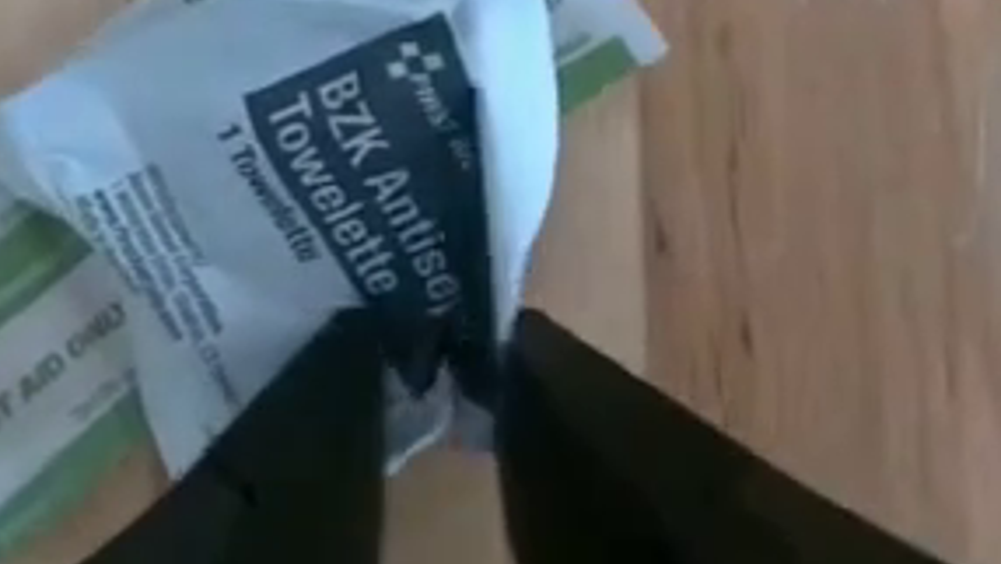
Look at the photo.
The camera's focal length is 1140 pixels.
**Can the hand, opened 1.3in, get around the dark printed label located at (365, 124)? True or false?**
true

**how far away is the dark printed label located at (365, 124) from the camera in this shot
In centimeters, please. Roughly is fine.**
8

